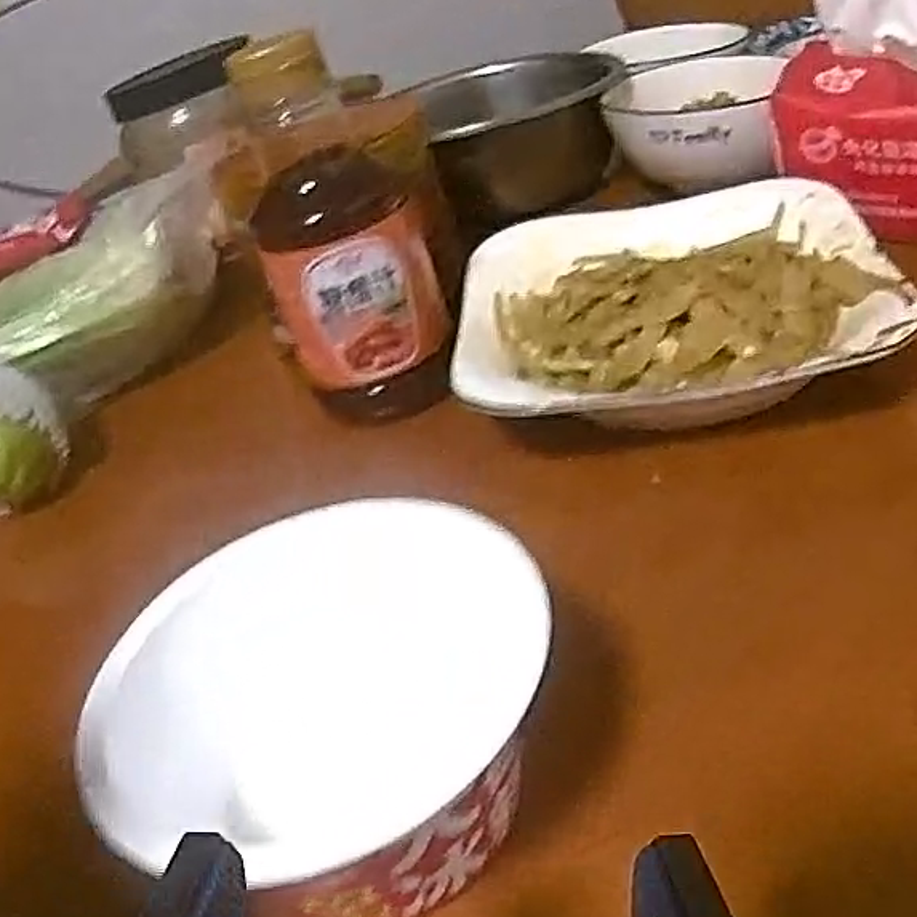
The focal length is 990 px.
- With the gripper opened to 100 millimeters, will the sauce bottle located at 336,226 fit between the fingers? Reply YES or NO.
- YES
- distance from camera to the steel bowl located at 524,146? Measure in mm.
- Roughly 466 millimeters from the viewpoint.
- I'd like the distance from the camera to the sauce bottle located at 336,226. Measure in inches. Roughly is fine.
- 13 inches or so.
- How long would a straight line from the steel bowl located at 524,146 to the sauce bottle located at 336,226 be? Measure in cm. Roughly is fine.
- I get 19 centimeters.
